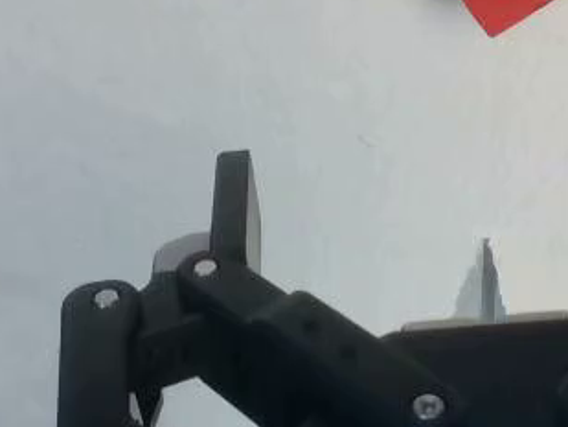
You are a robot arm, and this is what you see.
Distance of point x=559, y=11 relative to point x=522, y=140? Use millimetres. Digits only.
82
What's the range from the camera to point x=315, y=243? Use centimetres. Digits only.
70.2
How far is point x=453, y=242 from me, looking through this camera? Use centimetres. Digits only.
69.6
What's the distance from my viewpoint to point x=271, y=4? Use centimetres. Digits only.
59.6
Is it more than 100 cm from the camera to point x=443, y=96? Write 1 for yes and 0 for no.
0
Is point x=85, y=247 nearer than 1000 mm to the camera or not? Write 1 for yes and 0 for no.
1
